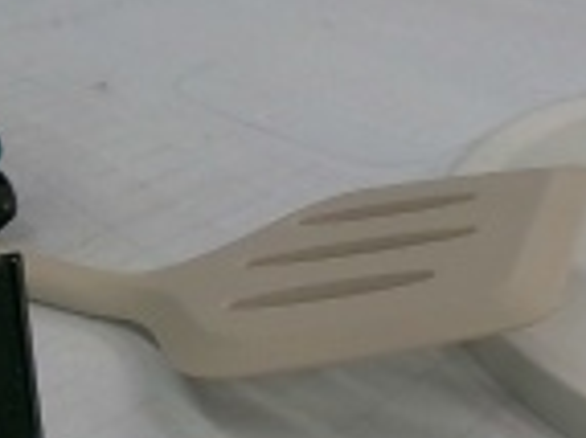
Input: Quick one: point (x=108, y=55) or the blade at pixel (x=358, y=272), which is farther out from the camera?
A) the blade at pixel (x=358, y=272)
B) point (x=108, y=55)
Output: B
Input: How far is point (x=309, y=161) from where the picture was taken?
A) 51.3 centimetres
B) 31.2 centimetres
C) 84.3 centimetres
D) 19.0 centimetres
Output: B
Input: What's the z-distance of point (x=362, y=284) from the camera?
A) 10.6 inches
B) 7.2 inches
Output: B
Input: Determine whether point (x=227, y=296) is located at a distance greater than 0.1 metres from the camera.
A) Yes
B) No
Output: A
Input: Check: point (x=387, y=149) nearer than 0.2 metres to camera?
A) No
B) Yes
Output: A
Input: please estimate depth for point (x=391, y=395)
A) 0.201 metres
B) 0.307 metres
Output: A
